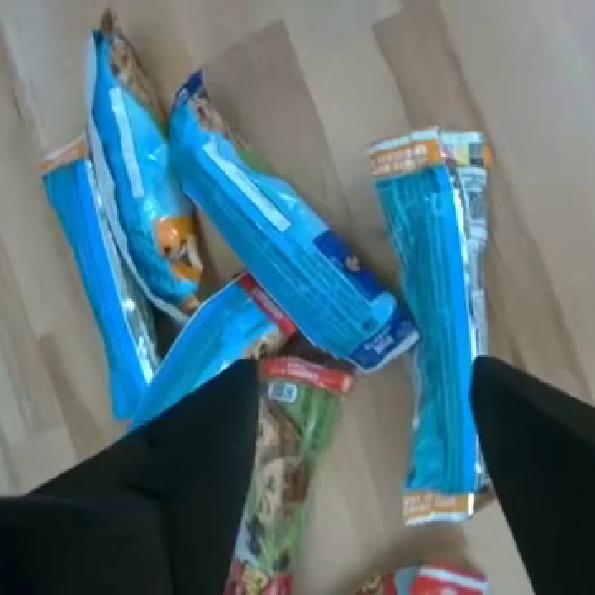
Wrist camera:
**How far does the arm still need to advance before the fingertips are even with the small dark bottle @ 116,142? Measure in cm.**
This image doesn't seem to have a small dark bottle in it.

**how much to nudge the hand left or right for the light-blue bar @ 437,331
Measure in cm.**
right 2.6 cm

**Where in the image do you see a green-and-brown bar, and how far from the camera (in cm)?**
293,445, 20.8 cm

